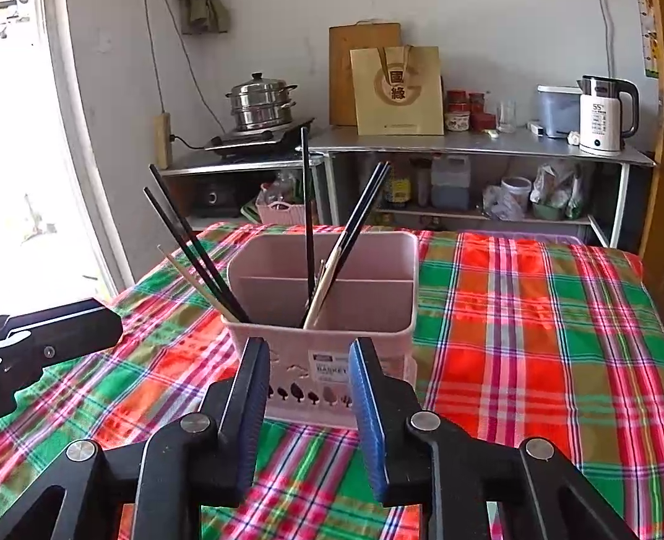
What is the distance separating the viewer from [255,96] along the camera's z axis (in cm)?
130.5

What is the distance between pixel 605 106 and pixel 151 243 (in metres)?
1.720

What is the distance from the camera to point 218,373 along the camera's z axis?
372 mm

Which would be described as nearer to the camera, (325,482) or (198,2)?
(325,482)

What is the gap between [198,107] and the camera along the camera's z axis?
1557mm

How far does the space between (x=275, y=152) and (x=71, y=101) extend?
80.2 centimetres

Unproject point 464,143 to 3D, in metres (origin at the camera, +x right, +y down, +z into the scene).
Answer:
(0.421, -0.392, 1.102)

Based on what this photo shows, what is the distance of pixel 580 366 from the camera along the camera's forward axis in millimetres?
316

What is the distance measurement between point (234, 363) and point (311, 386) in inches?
5.07

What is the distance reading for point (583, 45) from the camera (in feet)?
3.469

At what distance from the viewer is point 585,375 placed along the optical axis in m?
0.306

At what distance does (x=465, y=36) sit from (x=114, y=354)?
1530mm

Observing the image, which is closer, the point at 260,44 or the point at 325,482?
the point at 325,482

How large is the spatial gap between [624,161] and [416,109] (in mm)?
724

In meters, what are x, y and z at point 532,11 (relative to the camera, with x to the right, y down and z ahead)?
(0.803, -0.981, 1.072)

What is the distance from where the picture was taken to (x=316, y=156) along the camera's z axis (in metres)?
1.212

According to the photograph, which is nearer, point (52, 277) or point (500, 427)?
point (500, 427)

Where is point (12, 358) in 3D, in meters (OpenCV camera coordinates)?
(-0.113, 0.033, 0.097)

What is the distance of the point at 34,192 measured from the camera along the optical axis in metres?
2.796

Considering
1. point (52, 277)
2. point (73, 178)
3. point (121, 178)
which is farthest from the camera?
point (52, 277)

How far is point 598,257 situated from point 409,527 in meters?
0.480

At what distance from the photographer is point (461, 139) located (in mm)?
1159

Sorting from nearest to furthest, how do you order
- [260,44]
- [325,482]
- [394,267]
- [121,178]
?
1. [325,482]
2. [394,267]
3. [121,178]
4. [260,44]
